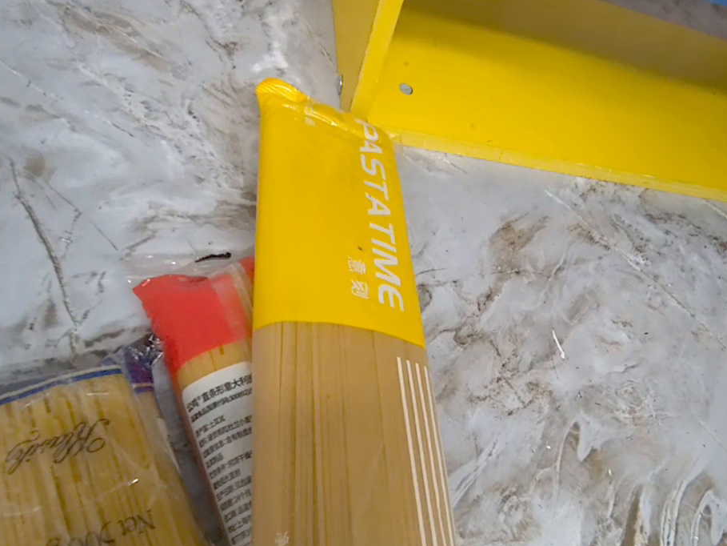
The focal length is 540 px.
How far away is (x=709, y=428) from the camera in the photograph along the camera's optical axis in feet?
1.041

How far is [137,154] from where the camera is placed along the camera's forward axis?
1.042 feet

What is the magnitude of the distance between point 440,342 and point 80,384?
174mm

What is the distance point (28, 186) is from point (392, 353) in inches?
7.71

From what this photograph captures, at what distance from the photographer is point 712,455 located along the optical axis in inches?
12.11

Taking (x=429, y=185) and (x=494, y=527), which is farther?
(x=429, y=185)

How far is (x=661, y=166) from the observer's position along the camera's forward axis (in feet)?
1.389

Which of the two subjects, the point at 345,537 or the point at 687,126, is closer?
the point at 345,537

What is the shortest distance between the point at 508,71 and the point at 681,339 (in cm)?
22.7

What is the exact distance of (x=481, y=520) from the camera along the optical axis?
0.253m

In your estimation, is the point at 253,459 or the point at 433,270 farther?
the point at 433,270

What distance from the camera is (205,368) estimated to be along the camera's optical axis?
236 millimetres

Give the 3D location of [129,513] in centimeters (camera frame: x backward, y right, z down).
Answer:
(-19.8, -8.4, 8.3)

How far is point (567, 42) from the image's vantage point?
0.471m

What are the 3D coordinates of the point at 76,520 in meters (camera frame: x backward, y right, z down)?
(-0.191, -0.099, 0.082)

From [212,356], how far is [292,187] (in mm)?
90

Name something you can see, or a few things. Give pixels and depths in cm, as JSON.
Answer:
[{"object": "blue-ended pack", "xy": [59, 495], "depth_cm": 19.5}, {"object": "yellow PASTA TIME pack", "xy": [341, 387], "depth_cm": 22.3}, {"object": "slim red pack", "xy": [205, 344], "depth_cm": 24.1}]

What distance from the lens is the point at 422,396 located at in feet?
0.779
